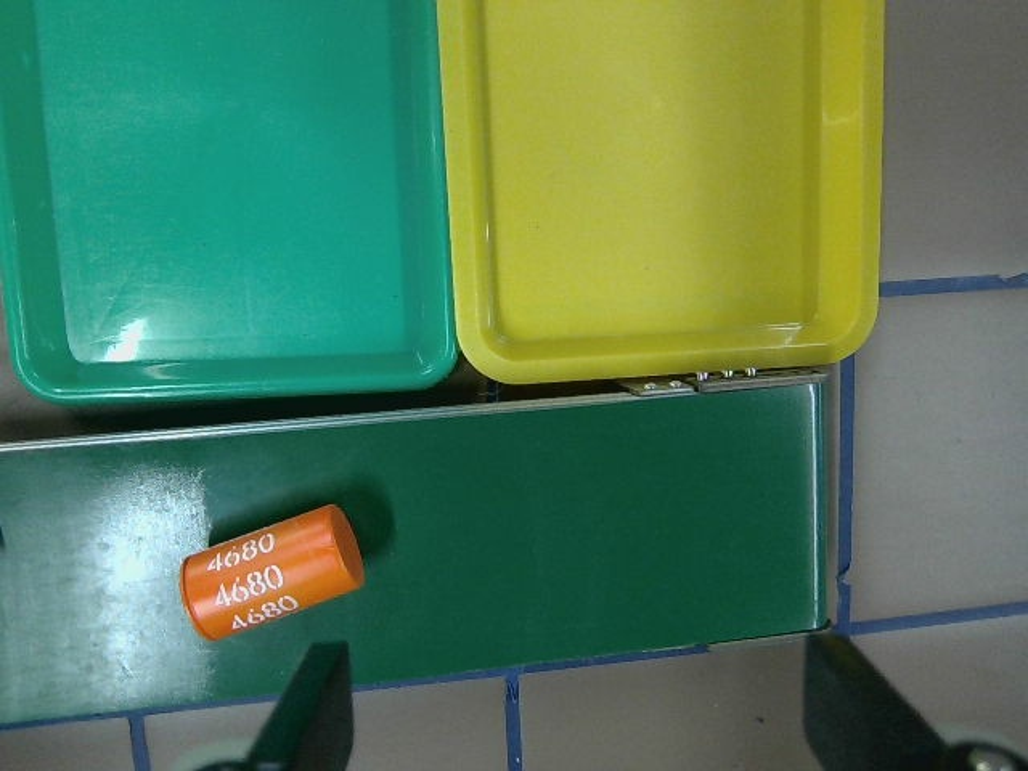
How wide do my fingers need to spread to hold the orange cylinder at (297, 562)? -> 4.5cm
